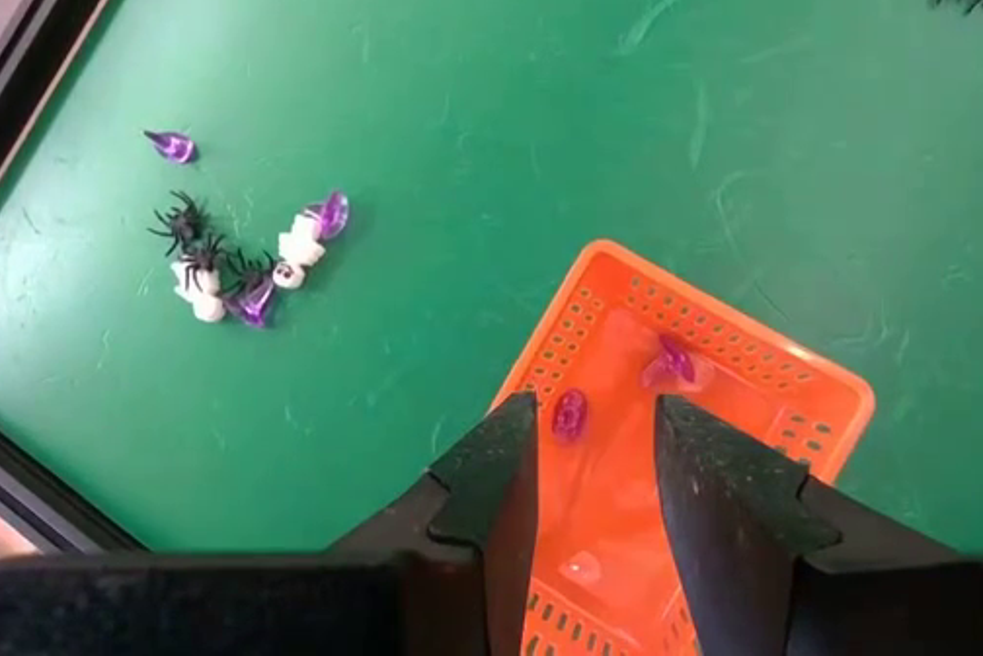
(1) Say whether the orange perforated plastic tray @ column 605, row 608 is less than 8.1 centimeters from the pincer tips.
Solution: nope
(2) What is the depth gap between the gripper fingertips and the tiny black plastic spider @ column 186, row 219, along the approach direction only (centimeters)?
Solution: Estimated 22.1 centimeters.
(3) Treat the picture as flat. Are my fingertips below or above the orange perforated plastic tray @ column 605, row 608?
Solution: In the picture, the fingertips are above the orange perforated plastic tray @ column 605, row 608.
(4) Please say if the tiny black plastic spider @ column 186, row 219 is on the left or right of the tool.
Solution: Going by the photo, left.
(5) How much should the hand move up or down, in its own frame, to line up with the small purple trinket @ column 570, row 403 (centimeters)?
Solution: You'd move 7.7 centimeters down.
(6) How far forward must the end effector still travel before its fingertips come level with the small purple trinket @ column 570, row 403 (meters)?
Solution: 0.149 meters more.
